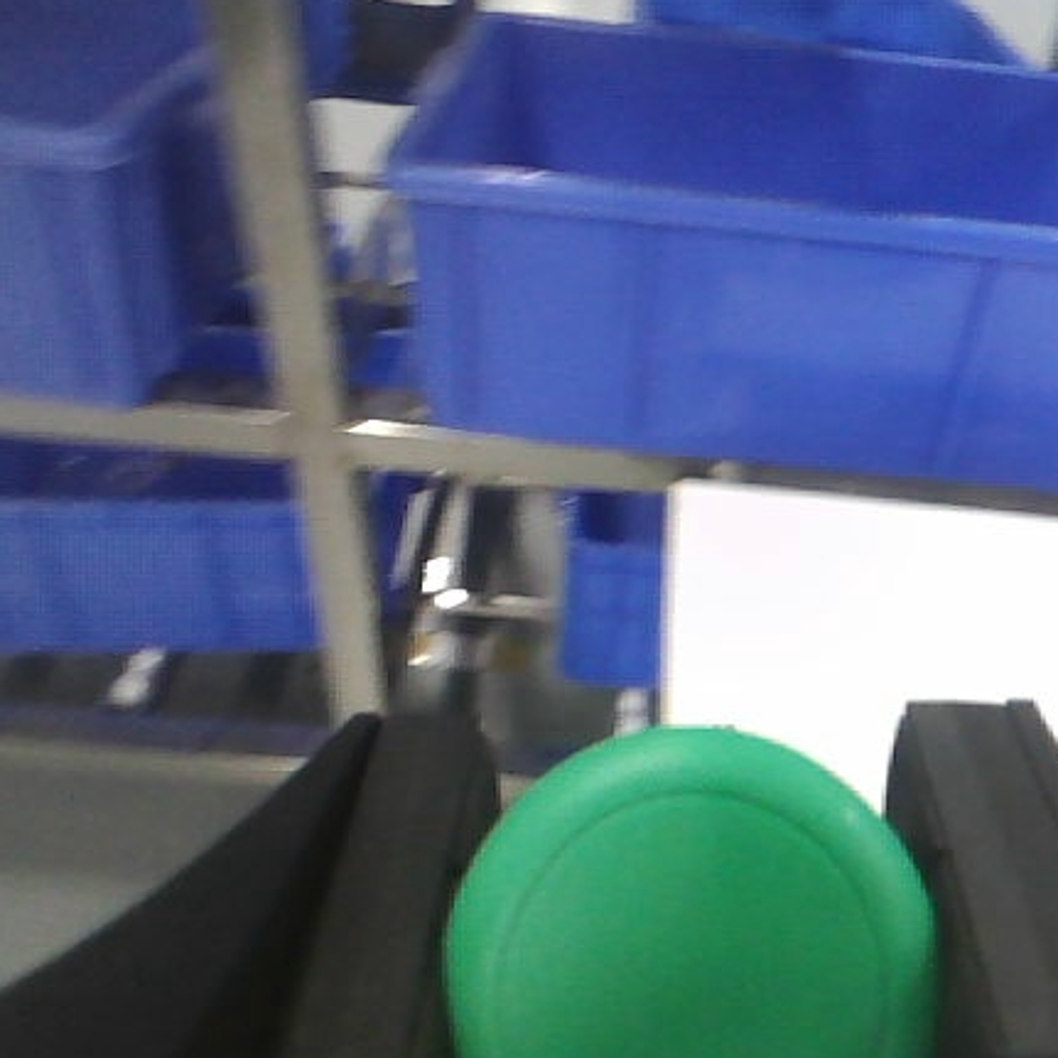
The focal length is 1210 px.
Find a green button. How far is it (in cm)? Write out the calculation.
Position in the image: (693, 926)
Edges: (450, 925), (934, 925)
Size in the image = 934 - 450 = 484 px
Real size ≈ 3.7 cm
Depth = focal length × real size / size in the image = 1210 × 3.7 / 484 = 9.2 cm
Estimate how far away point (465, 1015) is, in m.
0.089
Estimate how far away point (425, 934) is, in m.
0.093
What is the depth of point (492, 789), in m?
0.113
